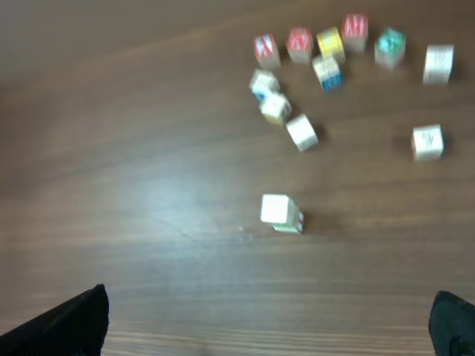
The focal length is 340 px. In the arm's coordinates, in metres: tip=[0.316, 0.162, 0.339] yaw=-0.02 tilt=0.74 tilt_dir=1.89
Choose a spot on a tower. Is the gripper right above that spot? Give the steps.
Tower: at (280, 214)
Going straight down, the gripper lands at: (350, 282)
Gap right in the picture: about -0.066 m
Gap up in the picture: about 0.074 m
Picture right, in the arm's axes = (cos(yaw), sin(yaw)) = (cos(-0.02), sin(-0.02)) = (1.000, -0.020)
Picture up, in the arm's axes = (-sin(yaw), cos(yaw)) = (0.020, 1.000)
Move = gap right * picture right + gap up * picture up = -0.066 * (1.000, -0.020) + 0.074 * (0.020, 1.000) = (-0.065, 0.075) m
Goal = tip + move = (0.316, 0.162) + (-0.065, 0.075) = (0.251, 0.237) m
Distance to move = sqrt((-0.065)^2 + 0.075^2) = 0.099 m
Lined up (within 0.02 m)? 0.099 >= 0.02, so no
